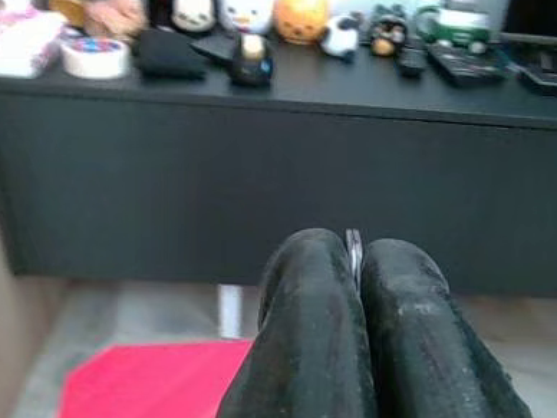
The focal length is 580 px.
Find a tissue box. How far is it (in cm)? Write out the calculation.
Pixel: (12, 45)
Opposite edges: (11, 13), (11, 76)
Size in the image = 76 − 13 = 63 px
True size ≈ 8.5 cm
Depth = focal length × true size / size in the image = 580 × 8.5 / 63 = 78.3 cm
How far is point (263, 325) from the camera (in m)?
0.067
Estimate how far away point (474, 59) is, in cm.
98.7
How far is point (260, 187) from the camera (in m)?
0.876
